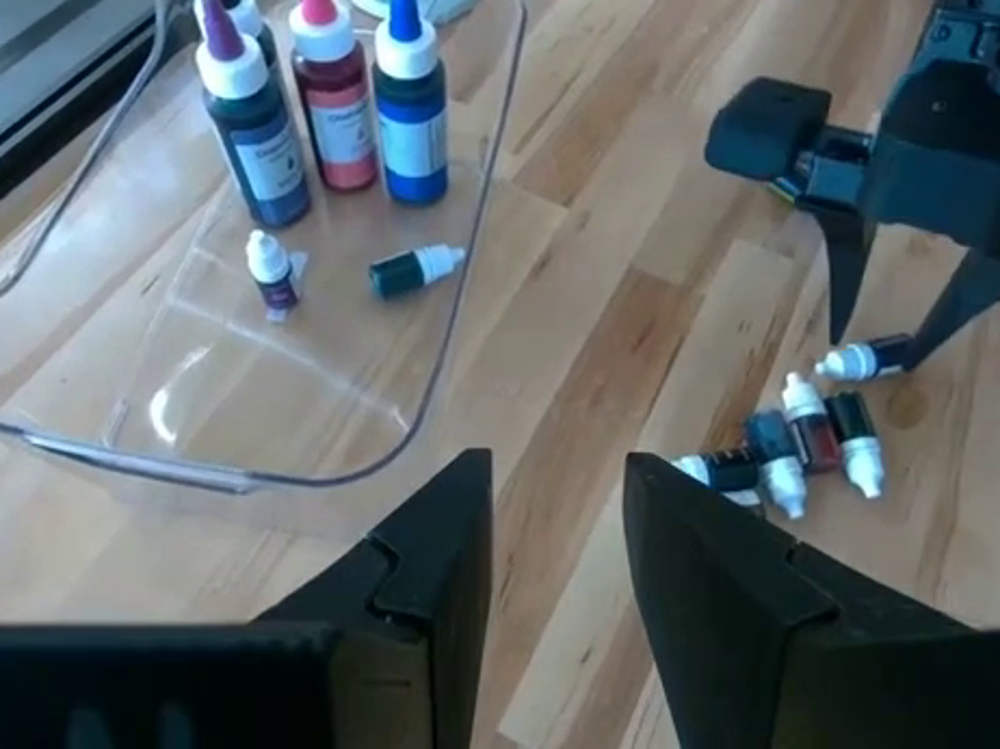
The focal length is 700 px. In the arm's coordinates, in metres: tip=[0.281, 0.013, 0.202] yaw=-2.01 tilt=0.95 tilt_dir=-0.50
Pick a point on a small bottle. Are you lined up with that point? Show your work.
Small bottle: at (330, 55)
Going straight down, the gripper lands at: (489, 699)
Error right in the picture ≈ -0.085 m
Error up in the picture ≈ 0.254 m
Picture right, in the arm's axes = (cos(yaw), sin(yaw)) = (cos(-2.01), sin(-2.01)) = (-0.425, -0.905)
Picture up, in the arm's axes = (-sin(yaw), cos(yaw)) = (0.905, -0.425)
Move = error right × picture right + error up × picture up = -0.085 × (-0.425, -0.905) + 0.254 × (0.905, -0.425) = (0.266, -0.031) m
Target = tip + move = (0.281, 0.013) + (0.266, -0.031) = (0.547, -0.018) m
Length of the move = √(0.266² + (-0.031)²) = 0.268 m
Lined up (within 0.02 m)? 0.268 ≥ 0.02, so no
